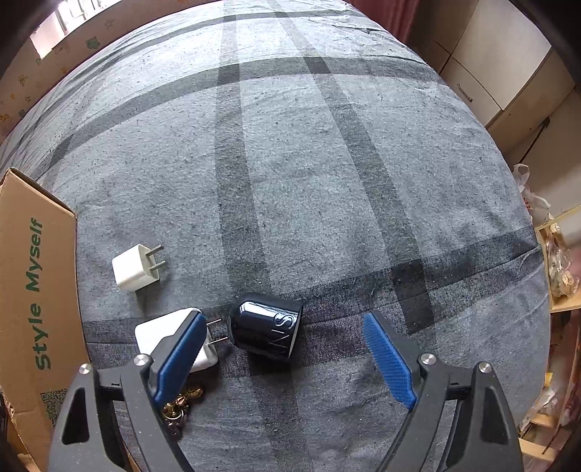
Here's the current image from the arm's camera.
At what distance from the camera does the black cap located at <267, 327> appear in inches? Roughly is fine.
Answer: 5 in.
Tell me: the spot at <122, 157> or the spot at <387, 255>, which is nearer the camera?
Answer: The spot at <387, 255>.
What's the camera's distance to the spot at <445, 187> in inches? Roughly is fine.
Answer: 7 in.
